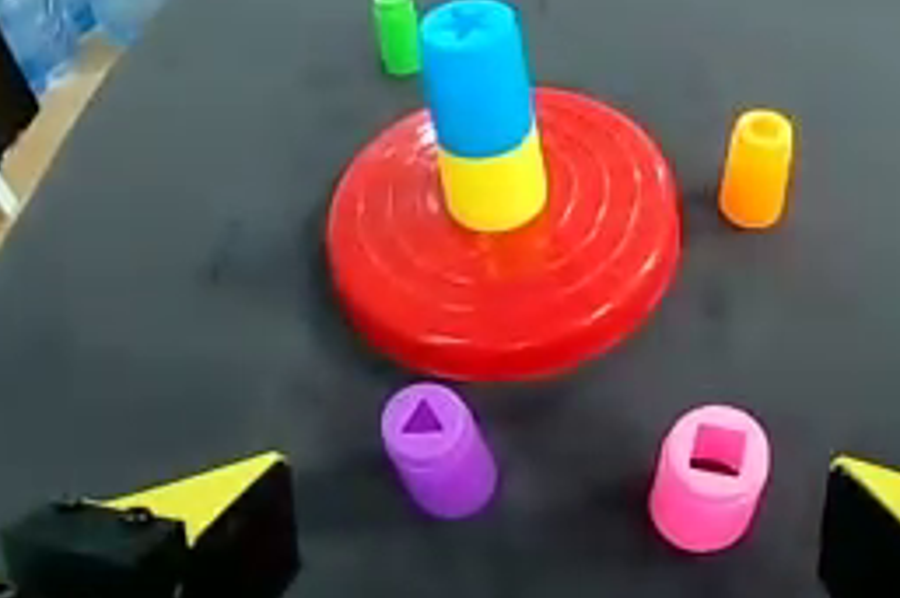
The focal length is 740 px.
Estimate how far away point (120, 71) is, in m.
0.50
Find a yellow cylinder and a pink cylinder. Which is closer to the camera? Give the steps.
Yellow cylinder: at (495, 194), depth ~ 32.1 cm
Pink cylinder: at (712, 466), depth ~ 24.2 cm
Comparison: 24.2 < 32.1
Answer: pink cylinder
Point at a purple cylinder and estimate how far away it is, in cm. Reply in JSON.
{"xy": [432, 438], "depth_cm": 24.0}
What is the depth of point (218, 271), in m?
0.36
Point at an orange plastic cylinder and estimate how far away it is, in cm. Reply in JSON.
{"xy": [758, 159], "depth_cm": 33.0}
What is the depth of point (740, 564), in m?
0.25
